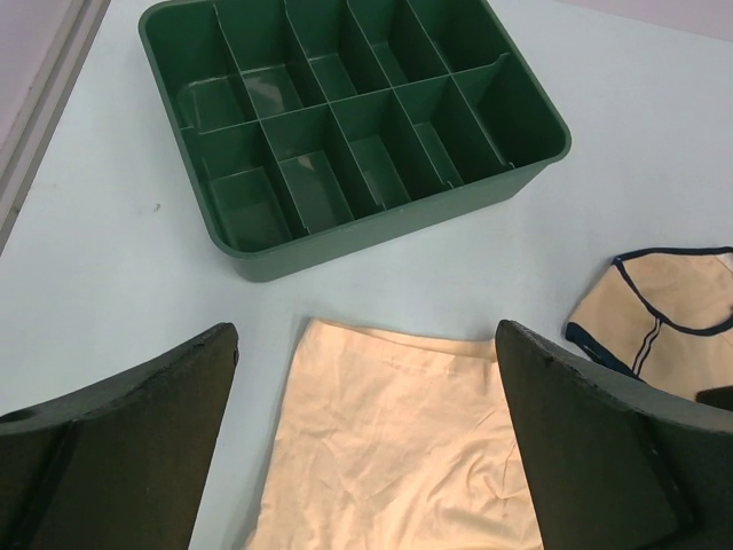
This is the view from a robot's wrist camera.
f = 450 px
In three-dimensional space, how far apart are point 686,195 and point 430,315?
roughly 33 centimetres
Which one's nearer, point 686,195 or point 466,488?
point 466,488
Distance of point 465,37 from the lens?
roughly 44 centimetres
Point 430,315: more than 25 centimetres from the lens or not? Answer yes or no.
yes
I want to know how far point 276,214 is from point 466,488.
roughly 28 centimetres
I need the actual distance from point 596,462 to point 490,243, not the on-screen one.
roughly 36 centimetres
